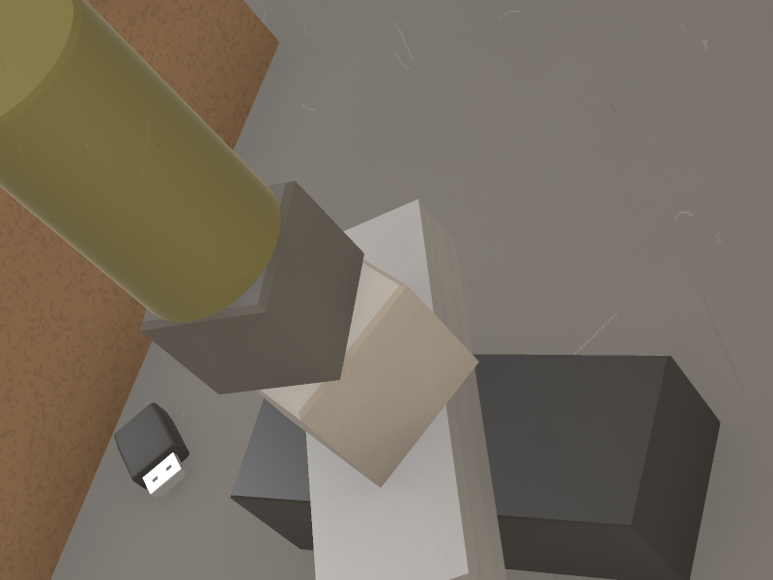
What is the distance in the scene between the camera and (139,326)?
573mm

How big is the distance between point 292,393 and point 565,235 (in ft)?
0.514

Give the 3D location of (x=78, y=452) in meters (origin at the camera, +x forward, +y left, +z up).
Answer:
(0.550, 0.110, -0.058)

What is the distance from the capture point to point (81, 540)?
544 mm

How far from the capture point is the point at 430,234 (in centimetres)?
45.1

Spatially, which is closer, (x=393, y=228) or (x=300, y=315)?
(x=300, y=315)

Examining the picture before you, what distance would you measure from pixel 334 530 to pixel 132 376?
0.613ft

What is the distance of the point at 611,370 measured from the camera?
418 millimetres

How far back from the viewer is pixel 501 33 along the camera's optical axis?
571 mm

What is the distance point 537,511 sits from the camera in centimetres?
40.7

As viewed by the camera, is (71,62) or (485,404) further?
(485,404)

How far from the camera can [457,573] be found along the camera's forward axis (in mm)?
380

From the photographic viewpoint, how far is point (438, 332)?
0.394 m

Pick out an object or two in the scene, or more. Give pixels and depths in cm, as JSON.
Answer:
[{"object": "plug", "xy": [153, 449], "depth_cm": 53.5}]

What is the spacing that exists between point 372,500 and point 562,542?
54 mm

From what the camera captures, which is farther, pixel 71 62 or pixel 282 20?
pixel 282 20

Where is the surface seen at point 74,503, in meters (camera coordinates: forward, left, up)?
(0.550, 0.111, -0.076)

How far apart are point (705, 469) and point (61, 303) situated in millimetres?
235
